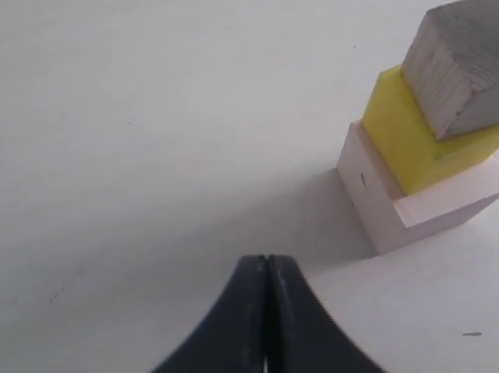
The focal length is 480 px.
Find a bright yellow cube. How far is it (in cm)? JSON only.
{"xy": [419, 161], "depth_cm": 27.0}
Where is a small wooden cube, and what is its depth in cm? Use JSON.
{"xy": [484, 55], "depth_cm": 21.7}
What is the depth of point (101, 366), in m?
0.34
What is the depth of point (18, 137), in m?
0.41
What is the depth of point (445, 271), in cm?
36.6
